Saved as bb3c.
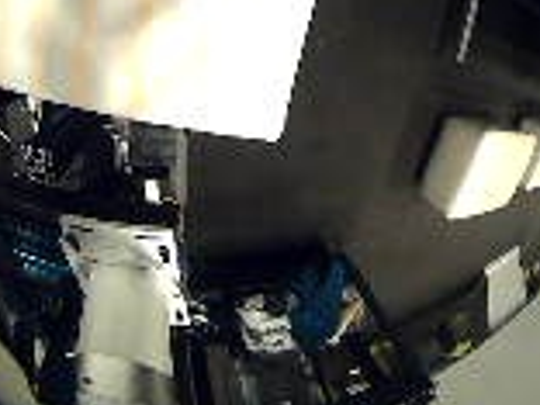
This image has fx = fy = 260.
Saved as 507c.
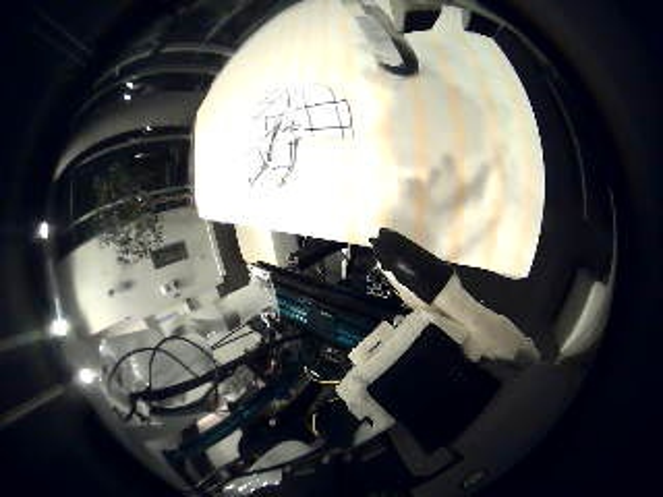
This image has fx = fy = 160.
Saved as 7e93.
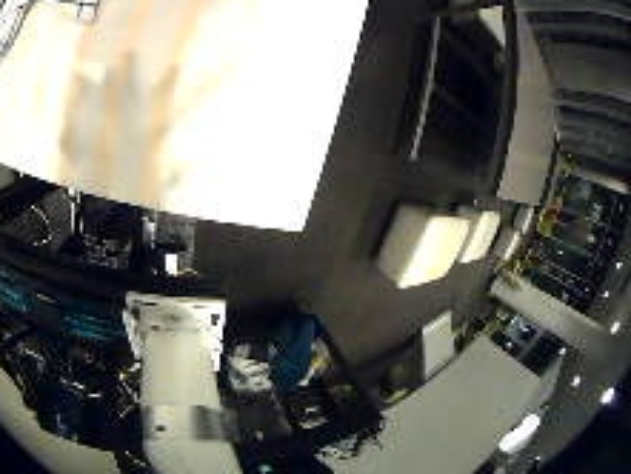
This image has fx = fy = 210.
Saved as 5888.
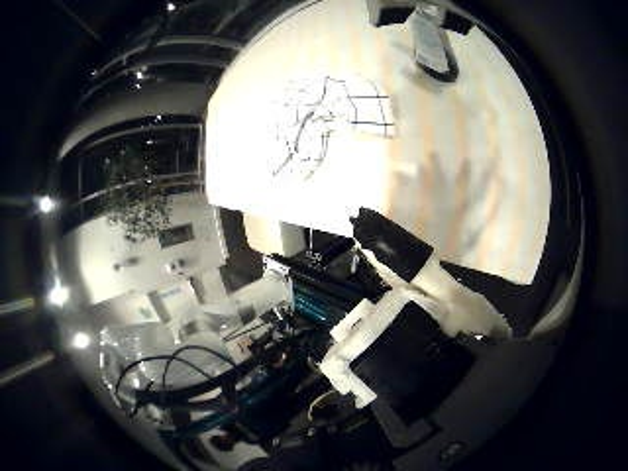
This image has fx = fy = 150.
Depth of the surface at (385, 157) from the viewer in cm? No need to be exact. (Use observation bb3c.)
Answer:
112
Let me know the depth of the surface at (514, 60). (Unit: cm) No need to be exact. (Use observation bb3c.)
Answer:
88
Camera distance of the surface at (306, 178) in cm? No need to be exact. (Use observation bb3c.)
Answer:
111
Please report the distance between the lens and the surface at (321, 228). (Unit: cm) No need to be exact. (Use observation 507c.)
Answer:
37
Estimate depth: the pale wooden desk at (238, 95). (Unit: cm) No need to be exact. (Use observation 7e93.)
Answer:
21
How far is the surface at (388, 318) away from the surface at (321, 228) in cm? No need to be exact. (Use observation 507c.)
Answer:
24
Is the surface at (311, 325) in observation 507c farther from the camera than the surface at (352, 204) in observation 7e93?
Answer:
no
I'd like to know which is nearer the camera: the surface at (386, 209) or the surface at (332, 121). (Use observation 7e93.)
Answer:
surface at (332, 121)
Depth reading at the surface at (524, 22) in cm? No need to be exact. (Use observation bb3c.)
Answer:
73
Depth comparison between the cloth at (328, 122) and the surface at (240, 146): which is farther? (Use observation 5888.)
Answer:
surface at (240, 146)
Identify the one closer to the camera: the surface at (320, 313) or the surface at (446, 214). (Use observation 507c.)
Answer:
surface at (446, 214)
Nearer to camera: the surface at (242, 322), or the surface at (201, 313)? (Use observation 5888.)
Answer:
surface at (201, 313)
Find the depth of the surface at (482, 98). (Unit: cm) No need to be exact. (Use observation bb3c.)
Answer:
100
